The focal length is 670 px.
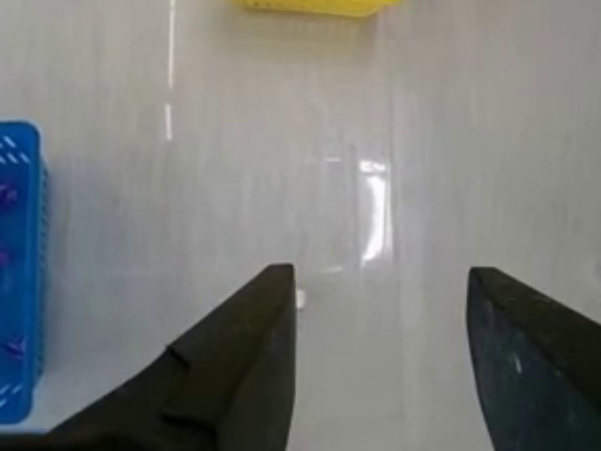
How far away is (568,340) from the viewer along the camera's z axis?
78 mm

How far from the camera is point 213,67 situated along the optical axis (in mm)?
417

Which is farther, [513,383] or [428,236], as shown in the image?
[428,236]

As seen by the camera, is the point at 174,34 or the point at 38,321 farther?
the point at 174,34

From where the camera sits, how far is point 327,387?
1.327 feet

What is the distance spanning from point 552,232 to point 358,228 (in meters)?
0.12

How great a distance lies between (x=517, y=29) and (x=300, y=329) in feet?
0.79

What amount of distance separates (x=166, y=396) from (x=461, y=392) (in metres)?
0.37

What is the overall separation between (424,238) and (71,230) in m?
0.21

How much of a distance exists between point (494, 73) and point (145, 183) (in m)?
0.23

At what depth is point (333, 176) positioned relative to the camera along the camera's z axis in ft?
1.36

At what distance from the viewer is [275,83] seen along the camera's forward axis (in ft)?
1.37

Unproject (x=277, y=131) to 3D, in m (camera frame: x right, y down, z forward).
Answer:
(-0.014, -0.059, 0.416)

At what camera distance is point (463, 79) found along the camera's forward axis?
425 millimetres

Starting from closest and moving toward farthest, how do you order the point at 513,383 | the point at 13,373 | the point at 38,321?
1. the point at 513,383
2. the point at 38,321
3. the point at 13,373

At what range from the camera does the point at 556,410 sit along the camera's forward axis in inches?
2.96

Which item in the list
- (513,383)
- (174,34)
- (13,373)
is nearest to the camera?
(513,383)

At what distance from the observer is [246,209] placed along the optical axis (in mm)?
411

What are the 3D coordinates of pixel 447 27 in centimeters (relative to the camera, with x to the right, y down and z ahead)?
(9.6, -12.9, 42.7)

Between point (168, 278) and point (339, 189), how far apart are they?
11.7 cm

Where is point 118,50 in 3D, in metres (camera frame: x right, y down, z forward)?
(-0.113, -0.109, 0.415)

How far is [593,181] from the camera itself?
1.389ft

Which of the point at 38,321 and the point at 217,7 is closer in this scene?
the point at 38,321
